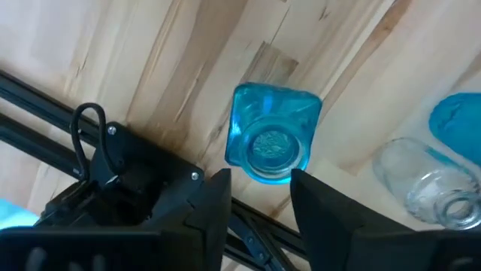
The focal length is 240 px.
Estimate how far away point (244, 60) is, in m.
0.258
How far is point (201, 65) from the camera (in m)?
0.263
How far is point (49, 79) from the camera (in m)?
0.281
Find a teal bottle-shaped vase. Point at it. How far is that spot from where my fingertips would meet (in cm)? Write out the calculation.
Where the fingertips would meet: at (264, 180), depth ≈ 11.0 cm
Teal bottle-shaped vase: at (274, 113), depth ≈ 16.2 cm
Ahead = object depth - fingertip depth = 16.2 - 11.0 = 5.2 cm
Right of the fingertips ≈ 1.2 cm
Down from the fingertips ≈ -3.5 cm
Distance = sqrt(ahead^2 + right^2 + down^2) = sqrt(5.2^2 + 1.2^2 + (-3.5)^2) = 6.4 cm
